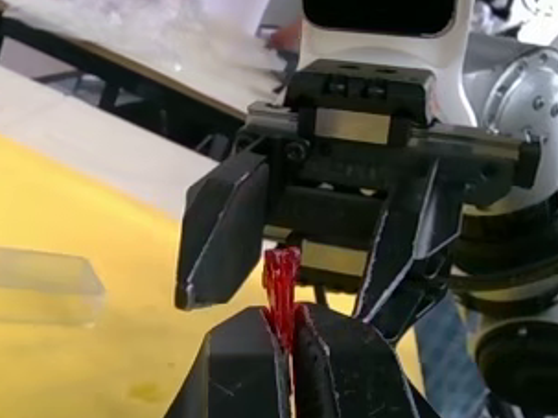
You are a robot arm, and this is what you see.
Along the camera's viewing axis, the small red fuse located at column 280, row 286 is 9.8 centimetres out.
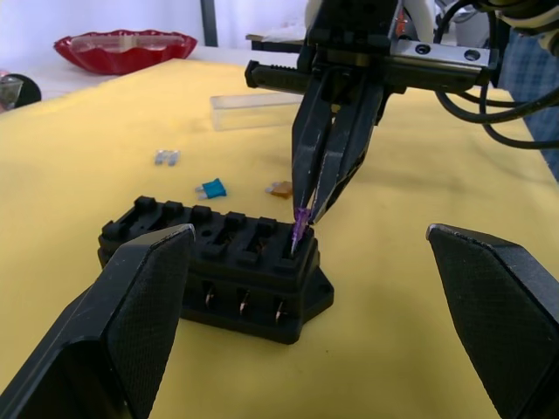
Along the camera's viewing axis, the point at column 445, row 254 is 9.4 centimetres out.
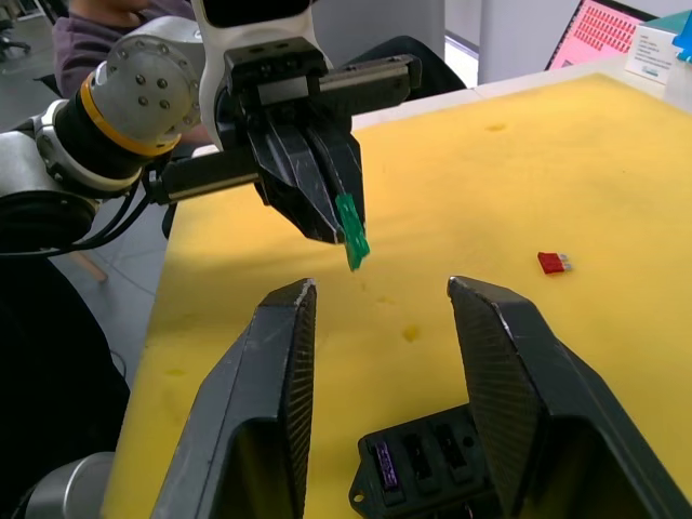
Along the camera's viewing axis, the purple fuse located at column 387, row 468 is 17.9 centimetres out.
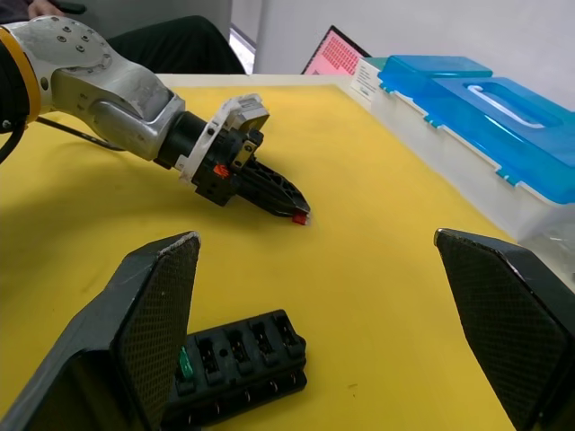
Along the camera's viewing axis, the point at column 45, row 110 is 25.7 centimetres out.
